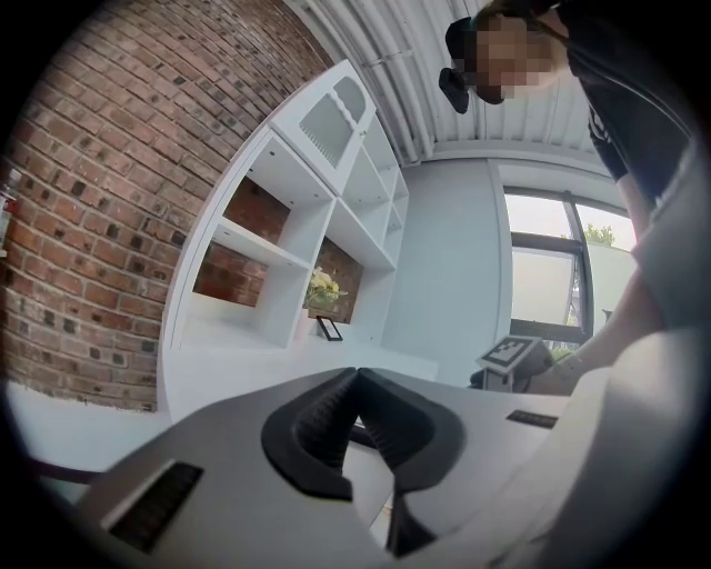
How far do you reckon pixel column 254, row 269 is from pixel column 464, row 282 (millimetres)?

1294

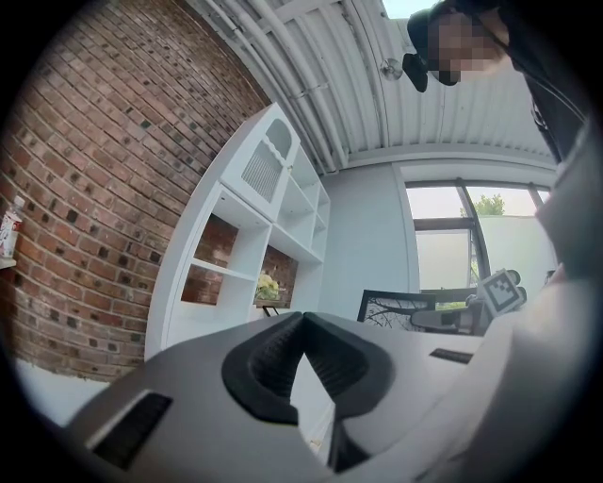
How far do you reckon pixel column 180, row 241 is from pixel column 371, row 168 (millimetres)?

2112

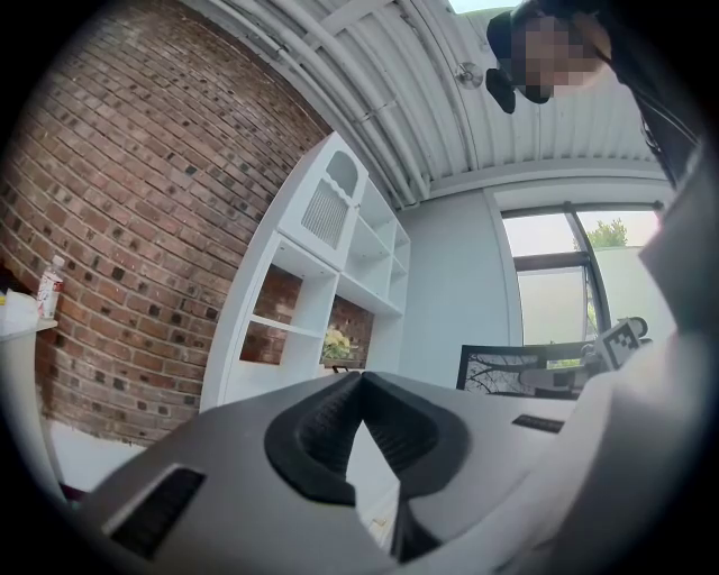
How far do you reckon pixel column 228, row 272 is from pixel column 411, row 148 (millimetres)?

1963

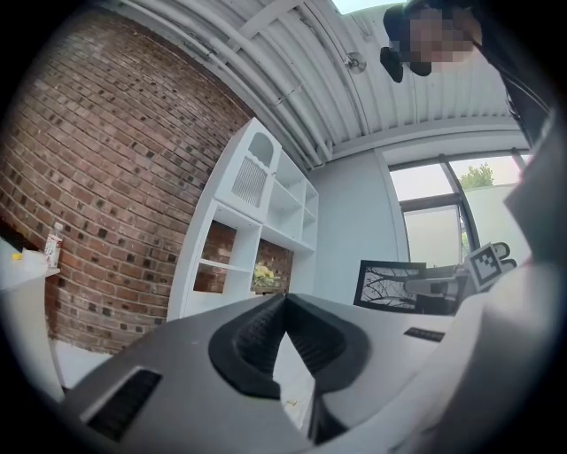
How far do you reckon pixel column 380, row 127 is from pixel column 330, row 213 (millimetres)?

1472

